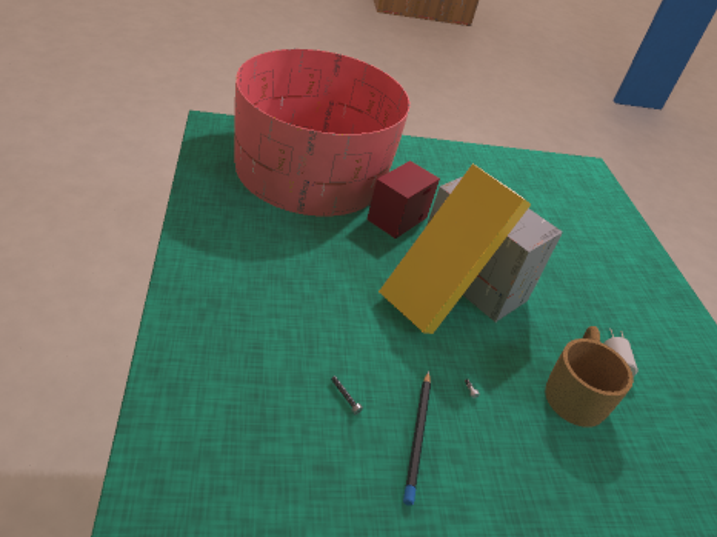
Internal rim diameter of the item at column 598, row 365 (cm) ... 6.3 centimeters
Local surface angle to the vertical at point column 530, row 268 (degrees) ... 0°
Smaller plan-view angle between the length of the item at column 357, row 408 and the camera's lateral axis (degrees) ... 54°
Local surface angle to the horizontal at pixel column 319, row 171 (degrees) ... 87°
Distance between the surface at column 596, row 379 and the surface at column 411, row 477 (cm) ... 25.2 centimeters
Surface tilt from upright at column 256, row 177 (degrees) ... 5°
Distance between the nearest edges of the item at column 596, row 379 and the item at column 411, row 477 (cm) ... 12.7 centimeters
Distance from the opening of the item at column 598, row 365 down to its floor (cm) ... 5.3 centimeters
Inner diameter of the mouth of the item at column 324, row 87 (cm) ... 23.0 centimeters
